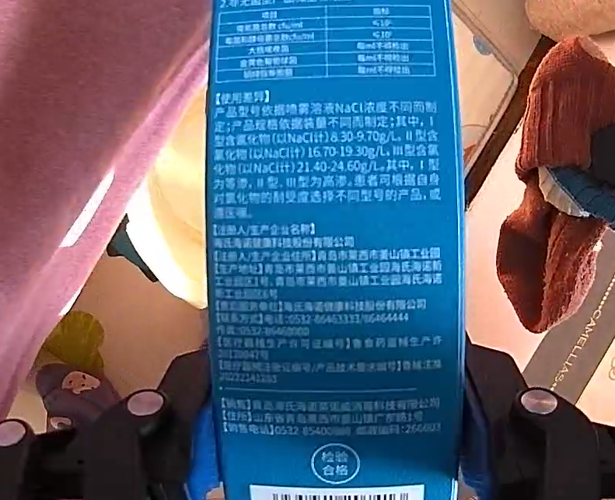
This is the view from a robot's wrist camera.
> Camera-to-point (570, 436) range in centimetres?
As far as I can tell, point (570, 436) is 6.3 centimetres from the camera.
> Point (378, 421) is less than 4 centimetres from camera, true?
No.
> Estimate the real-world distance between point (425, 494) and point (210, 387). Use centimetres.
Between point (425, 494) and point (210, 387), the distance is 4.5 centimetres.
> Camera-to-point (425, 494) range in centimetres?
The image puts point (425, 494) at a depth of 8.0 centimetres.
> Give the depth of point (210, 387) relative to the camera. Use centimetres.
The camera is separated from point (210, 387) by 8.5 centimetres.
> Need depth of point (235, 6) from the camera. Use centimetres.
The camera is separated from point (235, 6) by 7.7 centimetres.
